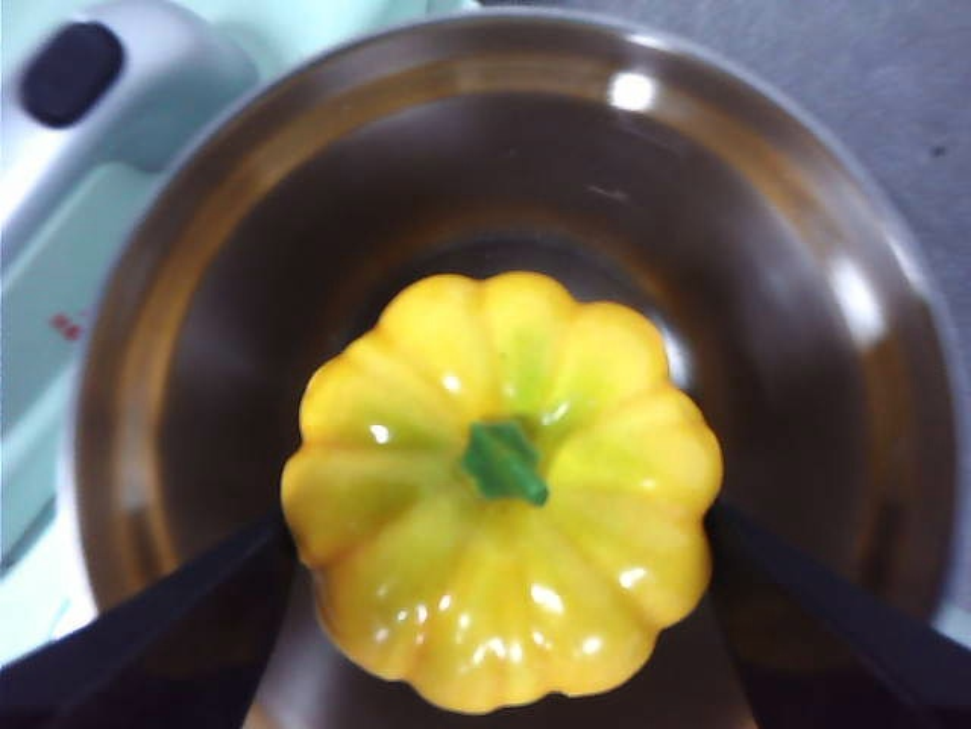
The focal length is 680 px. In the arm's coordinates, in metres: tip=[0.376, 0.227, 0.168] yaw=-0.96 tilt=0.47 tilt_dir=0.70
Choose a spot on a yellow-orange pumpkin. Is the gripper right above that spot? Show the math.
Yellow-orange pumpkin: pixel (501, 486)
Going straight down, the gripper lands at: (502, 526)
Error right in the image ≈ 0.000 m
Error up in the image ≈ 0.009 m
Image right, in the arm's axes = (cos(yaw), sin(yaw)) = (cos(-0.96), sin(-0.96)) = (0.574, -0.819)
Image up, in the arm's axes = (-sin(yaw), cos(yaw)) = (0.819, 0.574)
Move = error right * image right + error up * image up = 0.000 * (0.574, -0.819) + 0.009 * (0.819, 0.574) = (0.007, 0.005) m
Goal = tip + move = (0.376, 0.227) + (0.007, 0.005) = (0.383, 0.232) m
Distance to move = sqrt(0.007^2 + 0.005^2) = 0.009 m
Lined up (within 0.02 m)? 0.009 < 0.02, so yes
